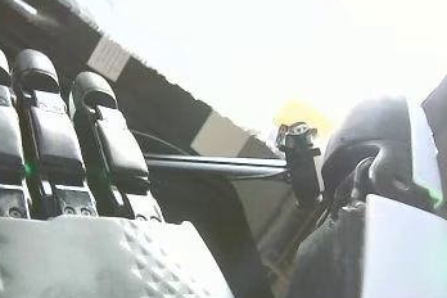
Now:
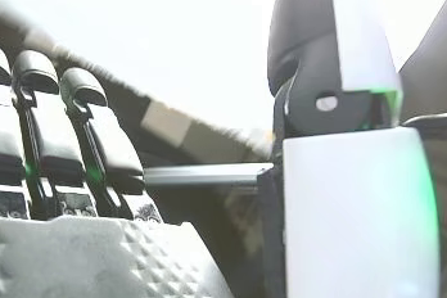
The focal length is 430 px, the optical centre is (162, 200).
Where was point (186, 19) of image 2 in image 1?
[213, 16]
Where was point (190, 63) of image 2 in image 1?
[214, 58]
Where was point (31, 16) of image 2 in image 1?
out of view
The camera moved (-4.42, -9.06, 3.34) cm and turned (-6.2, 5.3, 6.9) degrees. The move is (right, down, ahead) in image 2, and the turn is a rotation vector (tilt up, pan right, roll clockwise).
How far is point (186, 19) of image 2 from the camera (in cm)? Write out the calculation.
Same point in image 1: (213, 16)
Lens distortion: small
Without the rotation = (213, 16) rotated by (6.2, -5.3, -6.9) degrees = (148, -44)
Disparity in y = -44 − 19 = -63 px
Pixels from centre = -44 − 200 = -244 px
Depth = (focal length × move down − pixels from centre × move ahead) / disparity = (430 × (-9.06) − (-244) × 3.34) / (-63) = (-3895.8 − (-814.96)) / (-63) = -3080.84 / (-63) = 48.9 cm
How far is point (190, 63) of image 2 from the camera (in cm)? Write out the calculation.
Same point in image 1: (214, 58)
Lens distortion: small
Without the rotation = (214, 58) rotated by (6.2, -5.3, -6.9) degrees = (154, 2)
Disparity in y = 2 − 63 = -61 px
Pixels from centre = 2 − 200 = -198 px
Depth = (focal length × move down − pixels from centre × move ahead) / disparity = (430 × (-9.06) − (-198) × 3.34) / (-61) = (-3895.8 − (-661.32)) / (-61) = -3234.48 / (-61) = 53.0 cm
